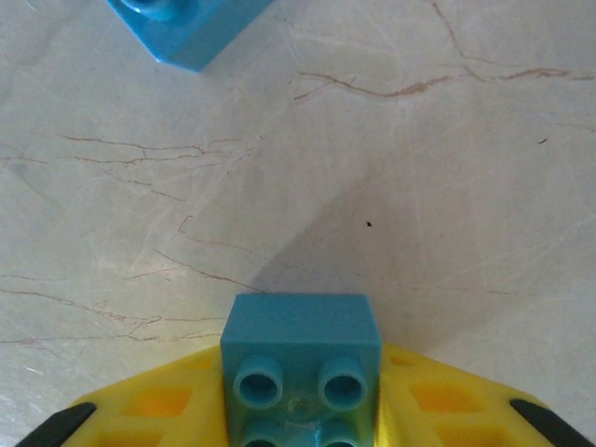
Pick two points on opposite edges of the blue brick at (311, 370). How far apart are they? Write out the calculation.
Physical span ≈ 3.1 cm
Edge pixels: (223, 370), (379, 370)
Span in pixels = 379 - 223 = 156 px
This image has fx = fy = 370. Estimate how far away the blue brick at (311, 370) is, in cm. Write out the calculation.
Distance = focal length · physical span / span in pixels = 370 · 3.1 / 156 = 7.4 cm
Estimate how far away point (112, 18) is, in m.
0.072
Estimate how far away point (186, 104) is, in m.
0.077
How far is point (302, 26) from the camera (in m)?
0.071
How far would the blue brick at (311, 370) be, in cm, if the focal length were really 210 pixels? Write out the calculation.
Distance = focal length · physical span / span in pixels = 210 · 3.1 / 156 = 4.2 cm
